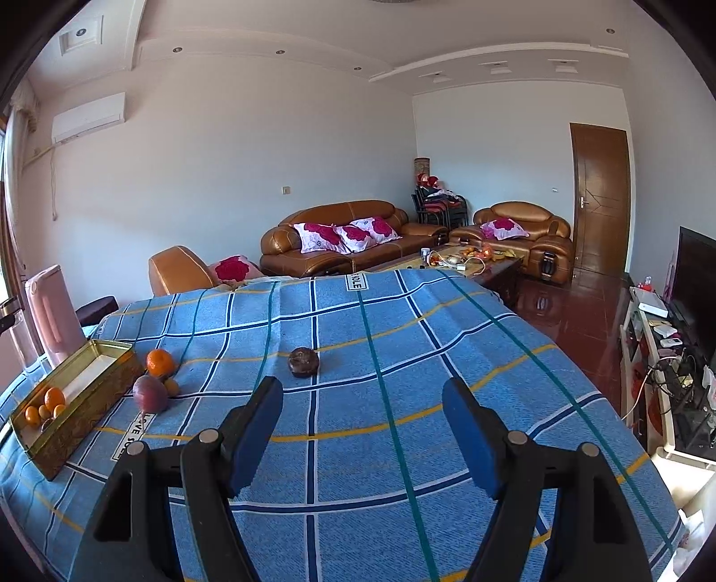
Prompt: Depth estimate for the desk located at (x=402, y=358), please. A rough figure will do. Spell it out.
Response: thirty-three centimetres

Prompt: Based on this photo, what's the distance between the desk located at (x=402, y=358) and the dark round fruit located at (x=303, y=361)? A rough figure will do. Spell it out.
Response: twelve centimetres

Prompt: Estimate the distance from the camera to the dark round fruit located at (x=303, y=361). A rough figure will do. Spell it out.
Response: thirty-three centimetres

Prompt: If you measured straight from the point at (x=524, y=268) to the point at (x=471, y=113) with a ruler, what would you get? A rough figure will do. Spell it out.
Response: two hundred sixty-three centimetres

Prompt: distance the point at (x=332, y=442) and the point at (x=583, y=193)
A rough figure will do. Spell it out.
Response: four hundred twenty-one centimetres

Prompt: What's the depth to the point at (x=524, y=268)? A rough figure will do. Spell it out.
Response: two hundred fifty-seven centimetres

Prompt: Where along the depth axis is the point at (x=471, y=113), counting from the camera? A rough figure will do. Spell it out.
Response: three hundred twenty centimetres

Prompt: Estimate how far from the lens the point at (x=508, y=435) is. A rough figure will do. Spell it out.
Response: seven centimetres

